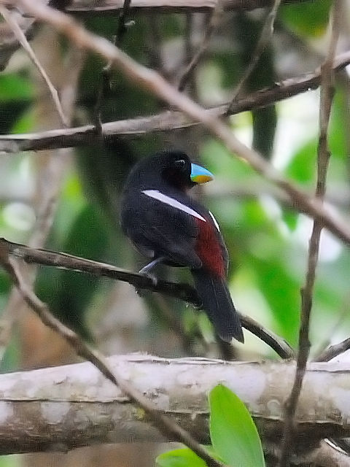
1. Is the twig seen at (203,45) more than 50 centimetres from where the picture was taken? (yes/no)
yes
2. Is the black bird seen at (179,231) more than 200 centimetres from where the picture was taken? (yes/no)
no
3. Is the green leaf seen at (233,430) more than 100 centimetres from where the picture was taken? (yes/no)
no
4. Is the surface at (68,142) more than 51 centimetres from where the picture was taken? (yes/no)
yes
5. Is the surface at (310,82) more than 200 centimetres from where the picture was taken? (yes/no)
no
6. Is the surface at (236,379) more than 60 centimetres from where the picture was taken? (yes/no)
yes
